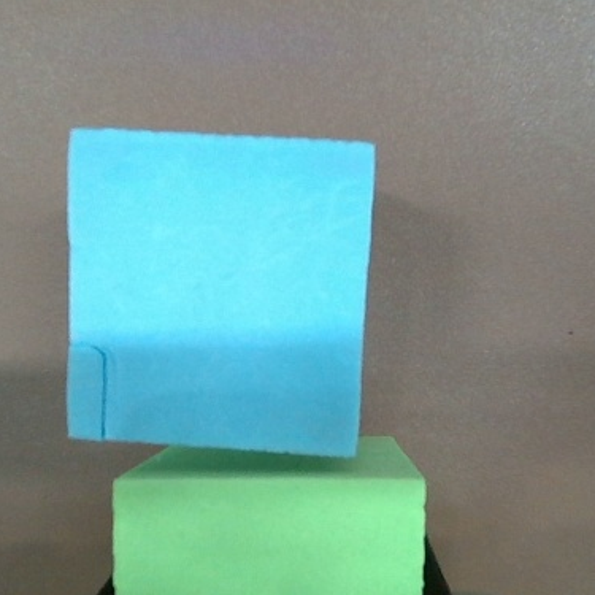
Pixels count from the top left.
For the light blue block located at x=219, y=248, the width is fifty-two millimetres.
Measured in 3D, the distance from the green block located at x=268, y=570 to the light blue block located at x=219, y=248 is sixty millimetres.
